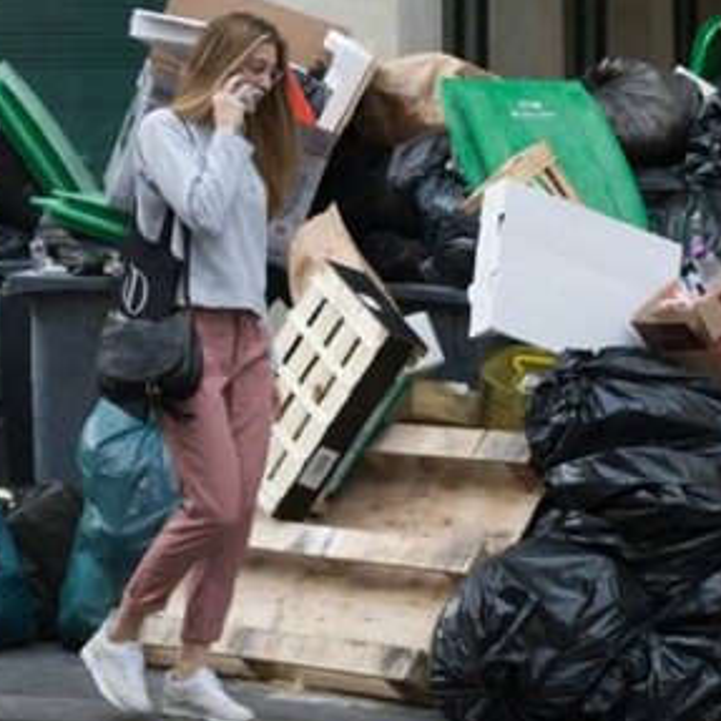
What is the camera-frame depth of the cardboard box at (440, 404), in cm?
1046.9
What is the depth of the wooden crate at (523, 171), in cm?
1077.7
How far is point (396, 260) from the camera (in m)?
11.68
